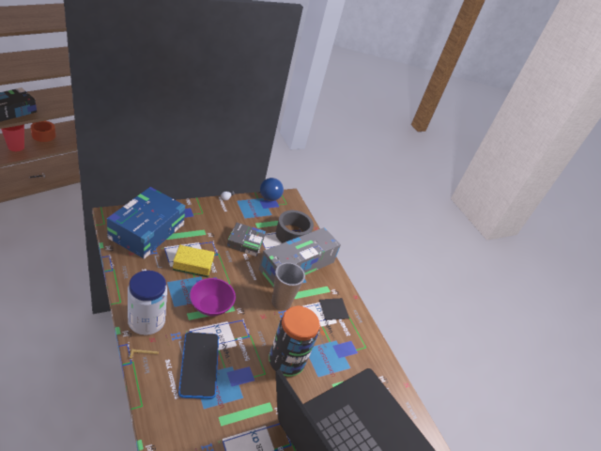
does the camera sit more than 240 centimeters from the bowl at (x=212, y=297) -> No
In three-dimensional space, how far apart are the cup at (x=284, y=289) and the bowl at (x=212, y=297) (centimeters)? -> 17.0
I want to know how far the box at (x=146, y=222) is from the camera. (Unit: centimeters) -> 118.7
